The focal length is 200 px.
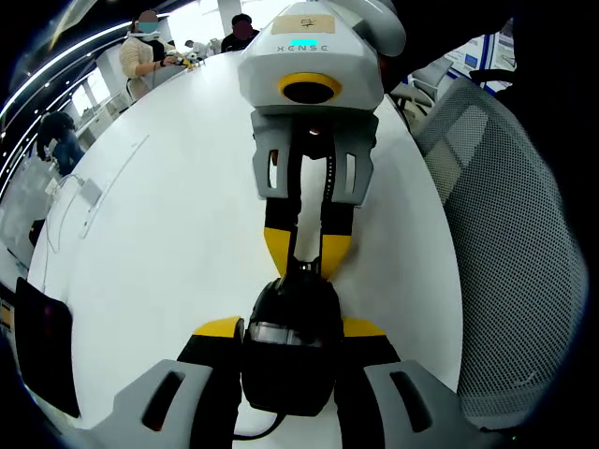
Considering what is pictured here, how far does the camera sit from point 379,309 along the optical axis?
155 millimetres

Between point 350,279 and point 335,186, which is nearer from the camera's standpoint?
point 335,186

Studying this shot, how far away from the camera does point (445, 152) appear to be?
0.750 ft

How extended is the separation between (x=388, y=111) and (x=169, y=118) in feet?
1.79

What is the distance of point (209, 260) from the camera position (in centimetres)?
18.7

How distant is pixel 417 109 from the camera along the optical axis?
159.2 cm

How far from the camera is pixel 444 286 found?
0.516 ft

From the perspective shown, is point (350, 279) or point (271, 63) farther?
point (350, 279)

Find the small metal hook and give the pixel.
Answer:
[304,269]

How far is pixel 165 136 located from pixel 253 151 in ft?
0.87

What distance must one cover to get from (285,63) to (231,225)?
17.3 centimetres

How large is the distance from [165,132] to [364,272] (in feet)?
1.62

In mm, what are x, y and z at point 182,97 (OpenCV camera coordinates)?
(-386, -447, 491)

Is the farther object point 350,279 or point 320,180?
point 320,180

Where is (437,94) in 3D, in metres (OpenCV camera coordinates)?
(1.249, -1.168, 1.100)

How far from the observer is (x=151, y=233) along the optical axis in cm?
20.8

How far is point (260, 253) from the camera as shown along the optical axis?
0.19 meters

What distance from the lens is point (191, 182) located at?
0.812 feet
